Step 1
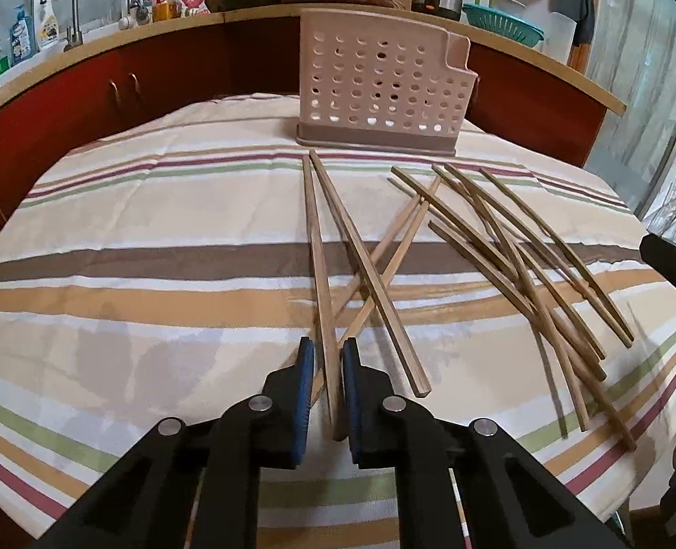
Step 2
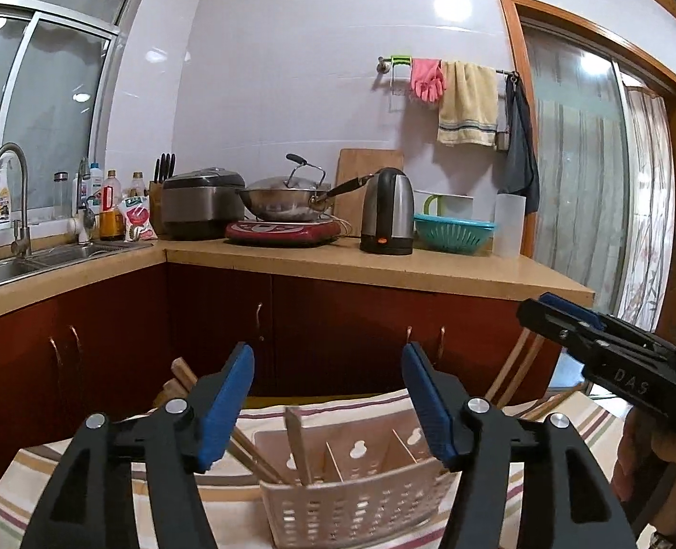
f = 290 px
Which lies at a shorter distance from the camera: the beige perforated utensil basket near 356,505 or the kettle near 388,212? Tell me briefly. The beige perforated utensil basket sits closer.
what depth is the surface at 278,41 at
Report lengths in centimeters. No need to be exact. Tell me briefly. 107 cm.
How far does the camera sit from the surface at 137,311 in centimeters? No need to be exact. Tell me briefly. 66 cm or so.
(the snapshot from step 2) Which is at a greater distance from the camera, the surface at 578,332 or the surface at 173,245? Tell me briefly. The surface at 173,245, by depth.
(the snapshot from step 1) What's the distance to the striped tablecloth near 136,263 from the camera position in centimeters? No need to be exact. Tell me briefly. Roughly 17 cm from the viewpoint.
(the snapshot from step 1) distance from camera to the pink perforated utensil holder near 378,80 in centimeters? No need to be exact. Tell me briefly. Close to 23 cm.
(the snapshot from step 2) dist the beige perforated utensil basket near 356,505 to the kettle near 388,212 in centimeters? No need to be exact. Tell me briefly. Best guess: 66 cm.
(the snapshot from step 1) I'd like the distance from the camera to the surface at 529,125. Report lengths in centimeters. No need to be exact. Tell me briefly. Its depth is about 53 cm.
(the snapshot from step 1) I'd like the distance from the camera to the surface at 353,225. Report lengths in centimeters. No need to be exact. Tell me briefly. 20 cm.
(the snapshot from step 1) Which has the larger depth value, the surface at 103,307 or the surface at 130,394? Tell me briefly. The more distant is the surface at 103,307.
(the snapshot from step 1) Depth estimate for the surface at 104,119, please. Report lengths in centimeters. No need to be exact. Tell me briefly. Estimated at 45 cm.
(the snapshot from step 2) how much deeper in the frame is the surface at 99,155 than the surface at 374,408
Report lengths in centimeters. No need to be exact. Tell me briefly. 46 cm more distance.
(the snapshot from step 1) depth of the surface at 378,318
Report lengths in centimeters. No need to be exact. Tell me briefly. Roughly 16 cm.
